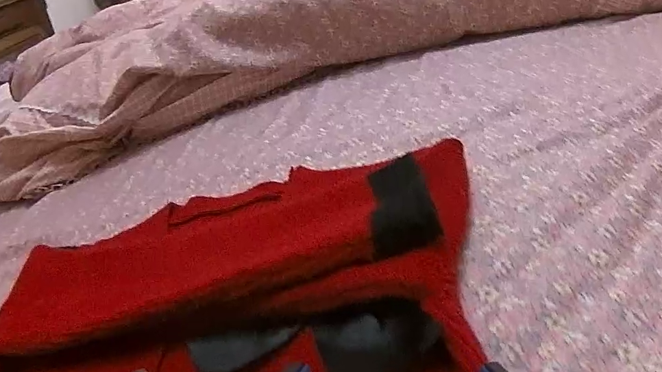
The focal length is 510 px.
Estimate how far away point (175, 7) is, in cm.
103.6
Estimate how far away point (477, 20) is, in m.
0.667
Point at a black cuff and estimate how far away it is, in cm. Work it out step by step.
Pixel: (404, 212)
Opposite edges: (372, 212), (431, 197)
Size in the image = √((431 − 372)² + (212 − 197)²) = 61 px
Actual size ≈ 3.7 cm
Distance = focal length × actual size / size in the image = 510 × 3.7 / 61 = 30.9 cm
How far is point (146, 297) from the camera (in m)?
0.309
